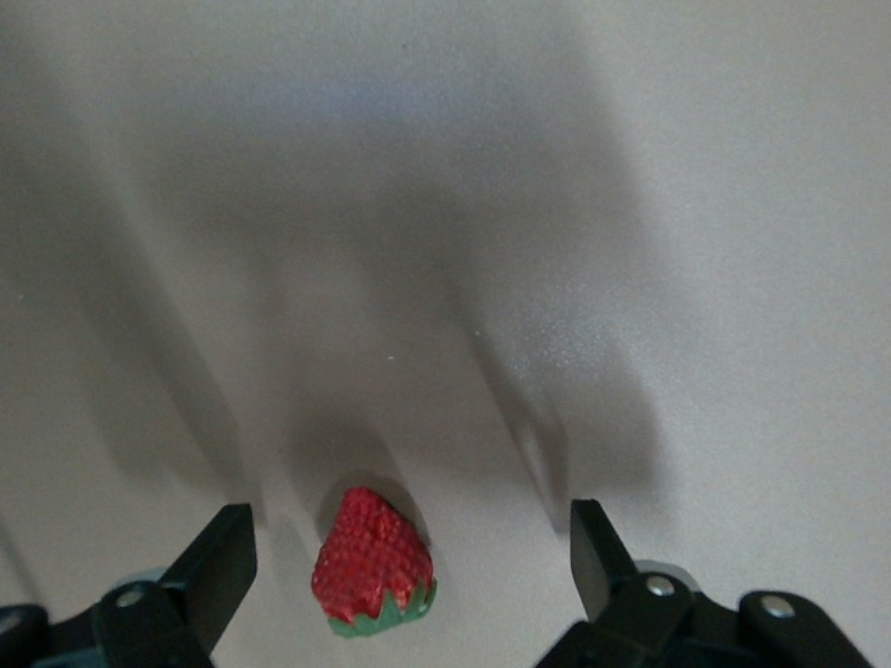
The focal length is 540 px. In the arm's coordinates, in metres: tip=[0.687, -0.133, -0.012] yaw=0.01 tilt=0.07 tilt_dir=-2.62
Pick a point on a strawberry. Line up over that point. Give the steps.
Strawberry: pixel (372, 576)
Spot straight below the gripper: (413, 532)
Error right in the image ≈ -0.007 m
Error up in the image ≈ 0.002 m
Image right, in the arm's axes = (cos(yaw), sin(yaw)) = (cos(0.01), sin(0.01)) = (1.000, 0.010)
Image up, in the arm's axes = (-sin(yaw), cos(yaw)) = (-0.010, 1.000)
Move = error right · image right + error up · image up = -0.007 · (1.000, 0.010) + 0.002 · (-0.010, 1.000) = (-0.007, 0.002) m
New position = tip + move = (0.687, -0.133) + (-0.007, 0.002) = (0.680, -0.131) m
Distance to move = √((-0.007)² + 0.002²) = 0.007 m
Already lined up (within 0.02 m)? 0.007 < 0.02, so yes
